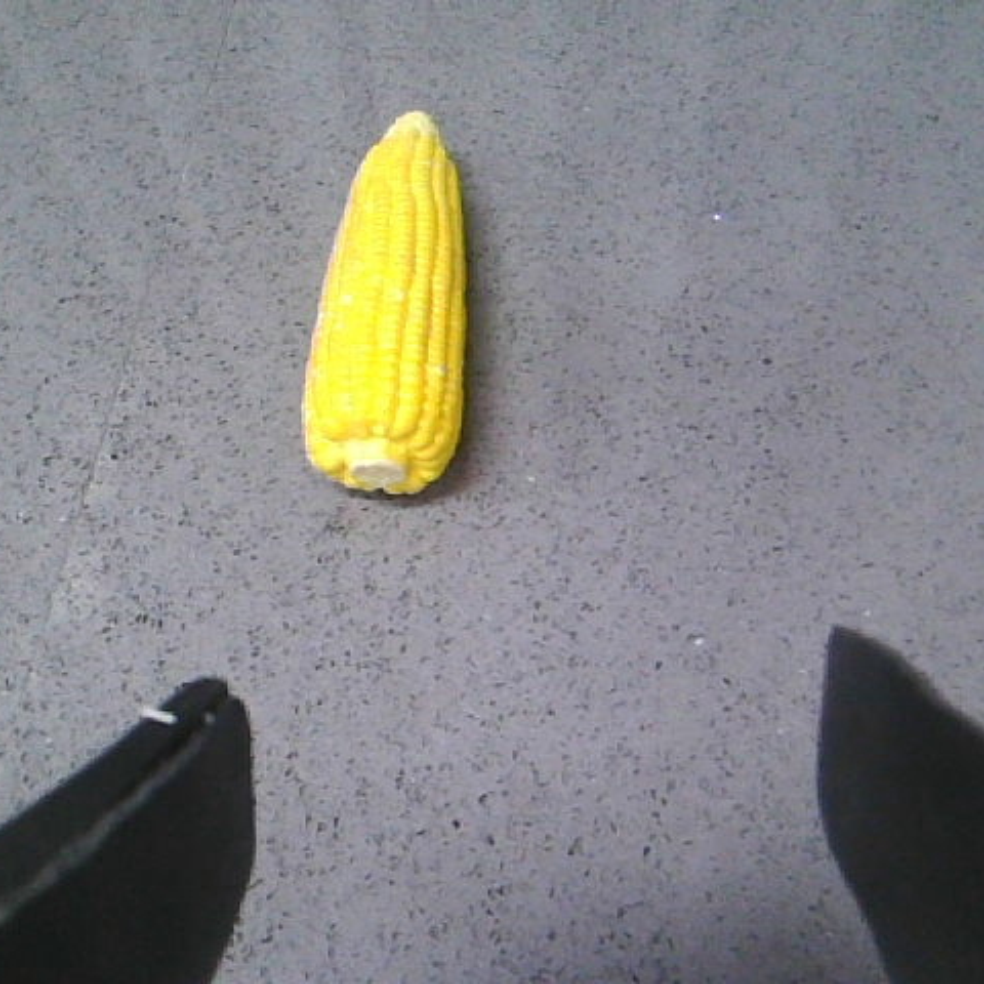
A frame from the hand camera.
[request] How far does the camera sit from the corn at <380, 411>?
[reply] 308 millimetres.
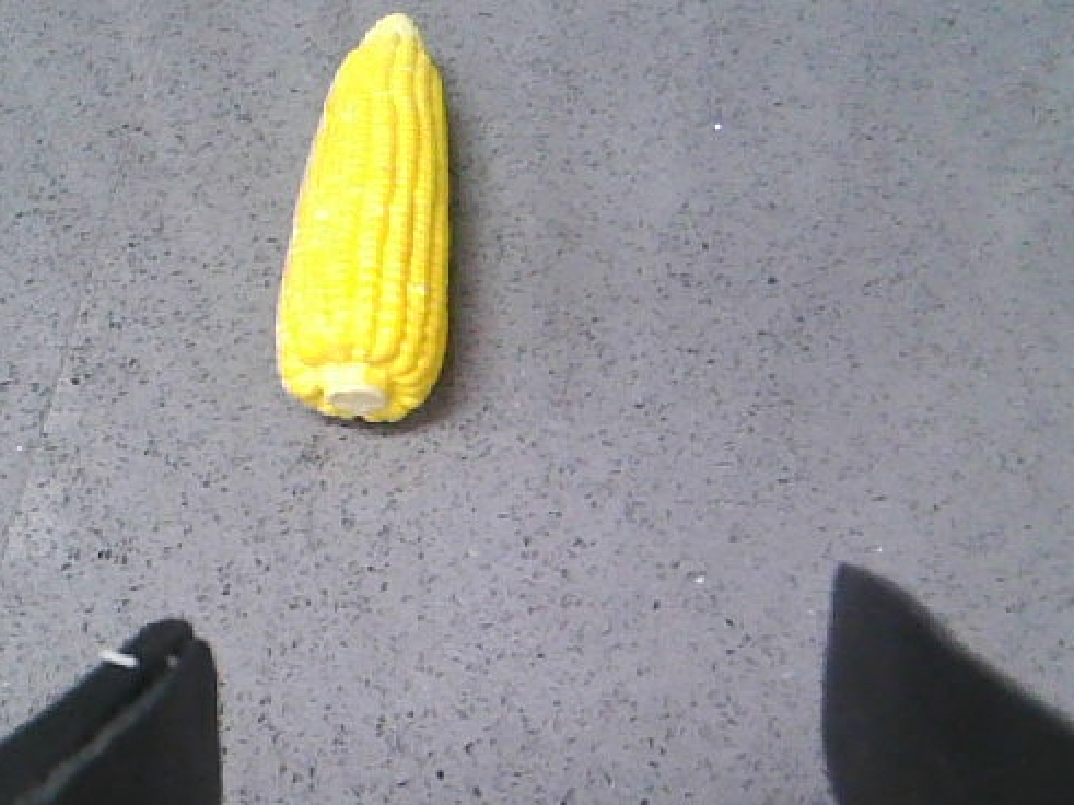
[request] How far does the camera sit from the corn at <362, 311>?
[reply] 312 millimetres.
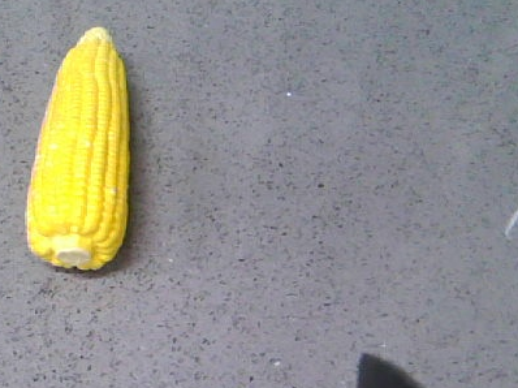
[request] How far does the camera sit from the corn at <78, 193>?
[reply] 314 millimetres.
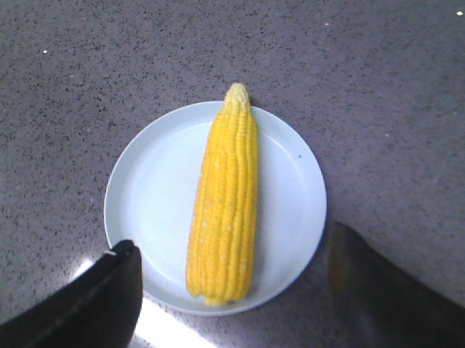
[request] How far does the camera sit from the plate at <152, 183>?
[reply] 324 millimetres.
